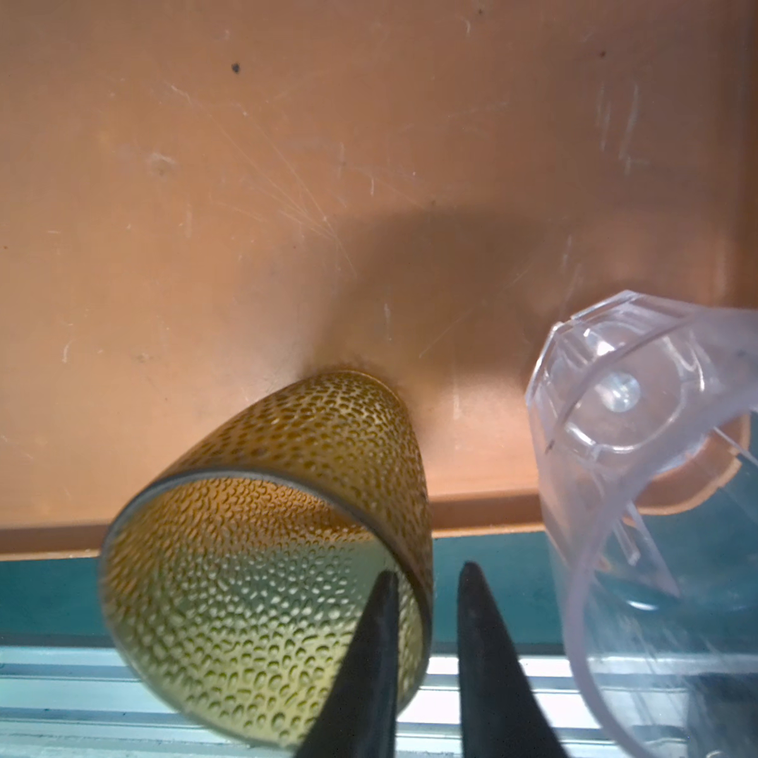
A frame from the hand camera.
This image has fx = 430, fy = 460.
Compared with the jaws, is the amber tumbler on the left or the right?
Answer: left
Please give the horizontal and the vertical move that line up the jaws with the orange tray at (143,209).
Answer: left by 9.5 cm; up by 6.1 cm
Project the fingertip-to-orange tray vector onto the approach axis: how long is it?
Answer: approx. 9.4 cm
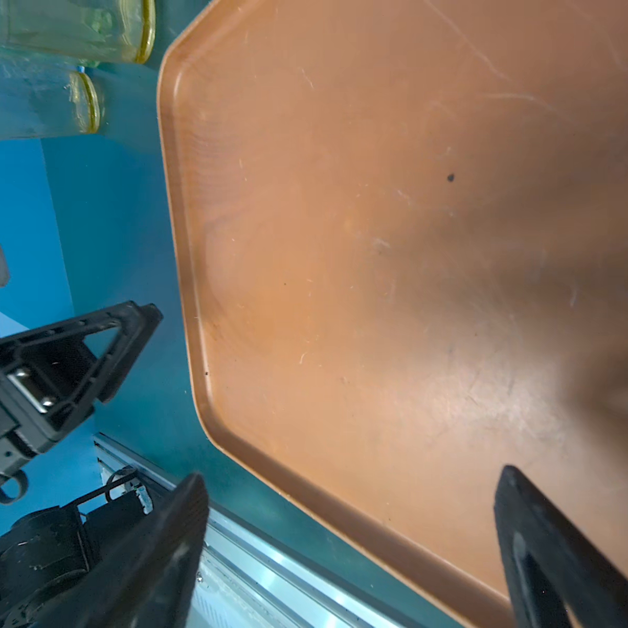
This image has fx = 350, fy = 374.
Compared with the jaws, is the orange tray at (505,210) on the left or the right?
Answer: right
Project the fingertip-to-orange tray vector onto the approach axis: how long is it?
Answer: approx. 5.4 cm
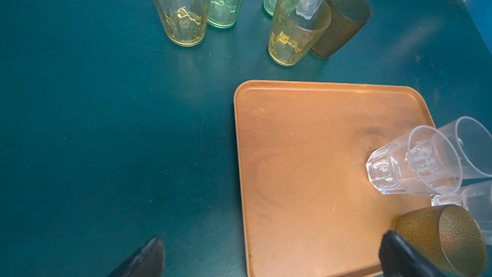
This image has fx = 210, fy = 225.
Compared with the jaws, is the amber tumbler at (440,230) on the left or the right?
Answer: right
Project the fingertip-to-orange tray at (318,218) vector onto the approach axis: how long is it?
Answer: approx. 14.2 cm
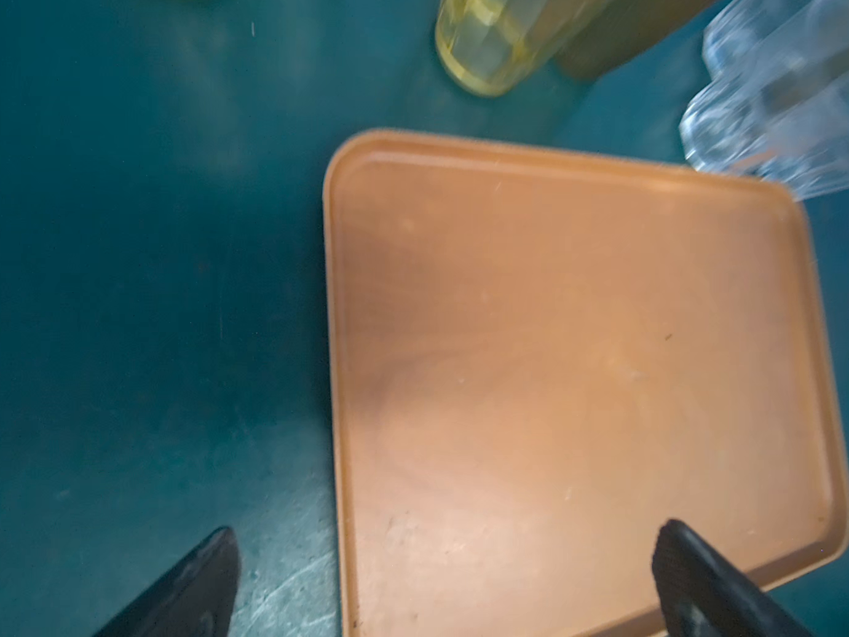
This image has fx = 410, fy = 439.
Compared with the jaws, is the orange tray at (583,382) on the left or the right?
Answer: right
Project the fingertip-to-orange tray vector onto the approach axis: how long is it?
Answer: approx. 14.1 cm
